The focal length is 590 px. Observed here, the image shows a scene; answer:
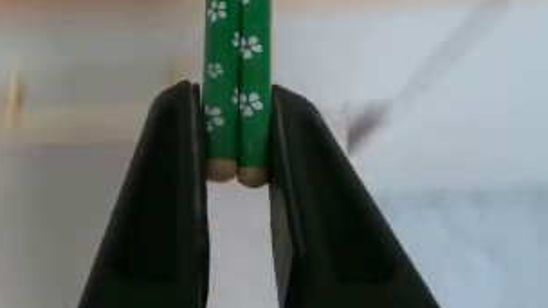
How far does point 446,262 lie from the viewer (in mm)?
974

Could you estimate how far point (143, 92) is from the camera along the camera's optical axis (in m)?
0.37

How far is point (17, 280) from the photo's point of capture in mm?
572

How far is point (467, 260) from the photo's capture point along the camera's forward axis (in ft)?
3.21

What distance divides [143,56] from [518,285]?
0.84 m

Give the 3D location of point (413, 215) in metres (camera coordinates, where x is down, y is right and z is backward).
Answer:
(0.096, 0.218, -0.985)

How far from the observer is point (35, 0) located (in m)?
0.22

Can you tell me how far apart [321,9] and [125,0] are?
10.5 centimetres

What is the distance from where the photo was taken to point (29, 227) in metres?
0.59

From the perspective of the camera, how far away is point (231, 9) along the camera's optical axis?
0.13 metres

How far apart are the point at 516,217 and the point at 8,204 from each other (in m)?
0.78

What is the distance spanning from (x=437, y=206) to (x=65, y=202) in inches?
24.32

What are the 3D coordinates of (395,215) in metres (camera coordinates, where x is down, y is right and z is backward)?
(0.096, 0.189, -0.981)

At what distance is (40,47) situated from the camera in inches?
10.96

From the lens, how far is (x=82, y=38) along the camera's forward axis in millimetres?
277

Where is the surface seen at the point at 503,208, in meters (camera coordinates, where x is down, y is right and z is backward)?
(0.084, 0.362, -1.006)
